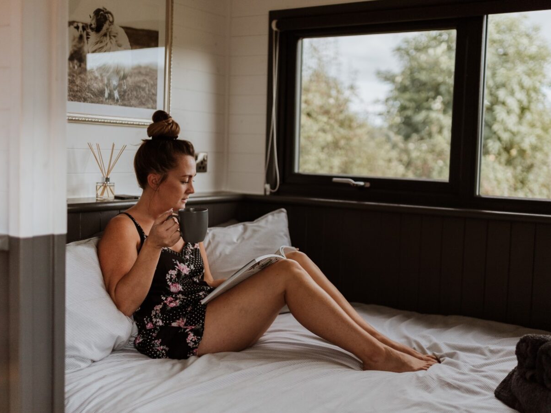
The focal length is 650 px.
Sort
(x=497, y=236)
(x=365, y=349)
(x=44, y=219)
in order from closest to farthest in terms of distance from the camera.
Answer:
(x=44, y=219), (x=365, y=349), (x=497, y=236)

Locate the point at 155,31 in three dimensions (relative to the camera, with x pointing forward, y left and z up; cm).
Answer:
(308, 56, 83)

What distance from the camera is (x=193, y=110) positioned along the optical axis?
334 cm

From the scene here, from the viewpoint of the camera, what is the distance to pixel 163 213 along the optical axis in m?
2.45

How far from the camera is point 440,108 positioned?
2966 millimetres

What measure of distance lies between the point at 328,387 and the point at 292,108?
1.83 metres

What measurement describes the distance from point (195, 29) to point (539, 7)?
165cm

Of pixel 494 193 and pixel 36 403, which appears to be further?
pixel 494 193

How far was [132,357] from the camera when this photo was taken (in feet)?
7.21

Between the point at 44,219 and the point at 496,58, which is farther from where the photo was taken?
the point at 496,58

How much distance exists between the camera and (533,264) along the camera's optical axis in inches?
104

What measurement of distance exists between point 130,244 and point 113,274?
118mm

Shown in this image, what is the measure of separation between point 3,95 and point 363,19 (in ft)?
6.22

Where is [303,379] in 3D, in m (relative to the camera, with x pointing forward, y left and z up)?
(1.97, -0.09, -0.53)

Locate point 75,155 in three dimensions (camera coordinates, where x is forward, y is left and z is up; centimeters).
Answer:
(275, 84, 21)

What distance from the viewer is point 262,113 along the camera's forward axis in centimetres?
344

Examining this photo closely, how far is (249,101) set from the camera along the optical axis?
3486 mm

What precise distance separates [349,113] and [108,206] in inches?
51.0

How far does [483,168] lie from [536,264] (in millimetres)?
493

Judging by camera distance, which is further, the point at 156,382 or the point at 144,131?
the point at 144,131

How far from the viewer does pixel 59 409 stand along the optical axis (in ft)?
5.69

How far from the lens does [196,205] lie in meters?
3.14

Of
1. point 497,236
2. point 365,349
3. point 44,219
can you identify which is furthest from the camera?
point 497,236
